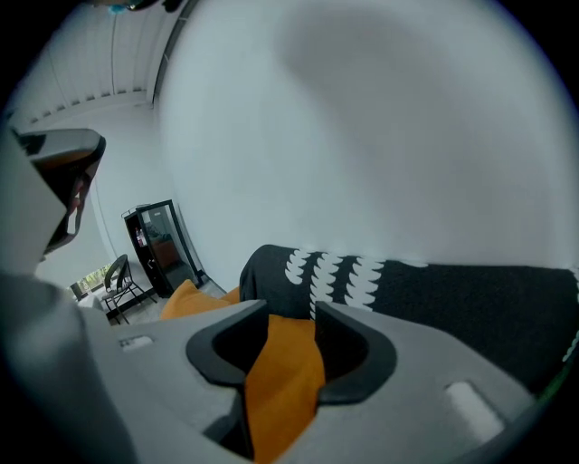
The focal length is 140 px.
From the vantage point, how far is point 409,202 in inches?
5.97

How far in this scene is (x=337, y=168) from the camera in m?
0.199

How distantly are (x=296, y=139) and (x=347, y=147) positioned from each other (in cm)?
9.7

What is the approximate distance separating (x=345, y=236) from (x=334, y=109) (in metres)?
0.211

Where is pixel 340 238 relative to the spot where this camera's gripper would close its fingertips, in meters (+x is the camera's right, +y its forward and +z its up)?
(0.100, 0.136, 0.041)

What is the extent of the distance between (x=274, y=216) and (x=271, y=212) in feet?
0.038

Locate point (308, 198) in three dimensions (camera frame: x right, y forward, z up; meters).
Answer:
(0.036, 0.255, 0.064)

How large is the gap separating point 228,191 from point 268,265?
29.7 centimetres

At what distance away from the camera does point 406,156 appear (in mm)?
132

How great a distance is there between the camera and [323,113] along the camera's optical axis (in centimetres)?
17.4

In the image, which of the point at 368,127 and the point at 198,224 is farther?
the point at 198,224

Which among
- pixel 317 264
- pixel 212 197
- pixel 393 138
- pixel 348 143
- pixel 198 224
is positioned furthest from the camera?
pixel 198 224

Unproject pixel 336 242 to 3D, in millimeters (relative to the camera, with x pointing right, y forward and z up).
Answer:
(88, 249, -19)

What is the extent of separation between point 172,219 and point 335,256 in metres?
1.602

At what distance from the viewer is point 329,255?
23.3 cm

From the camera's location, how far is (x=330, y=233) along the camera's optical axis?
9.96 inches

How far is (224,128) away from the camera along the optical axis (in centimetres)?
33.3

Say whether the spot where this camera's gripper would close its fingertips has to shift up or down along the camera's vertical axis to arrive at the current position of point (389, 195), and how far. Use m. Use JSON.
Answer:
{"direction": "up", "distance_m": 0.106}

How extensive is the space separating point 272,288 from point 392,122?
353mm

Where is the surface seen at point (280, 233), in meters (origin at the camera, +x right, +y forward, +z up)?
(-0.023, 0.339, -0.002)

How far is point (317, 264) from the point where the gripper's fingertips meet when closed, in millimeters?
135

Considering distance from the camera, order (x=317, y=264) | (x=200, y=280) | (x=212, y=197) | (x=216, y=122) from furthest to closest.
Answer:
(x=200, y=280)
(x=212, y=197)
(x=216, y=122)
(x=317, y=264)

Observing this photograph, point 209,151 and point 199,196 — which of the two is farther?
point 199,196

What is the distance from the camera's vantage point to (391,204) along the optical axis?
170 millimetres

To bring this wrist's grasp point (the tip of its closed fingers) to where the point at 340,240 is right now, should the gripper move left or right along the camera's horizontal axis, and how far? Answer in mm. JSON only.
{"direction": "right", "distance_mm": 100}

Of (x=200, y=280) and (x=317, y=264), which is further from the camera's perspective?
(x=200, y=280)

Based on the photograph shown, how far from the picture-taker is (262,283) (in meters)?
0.308
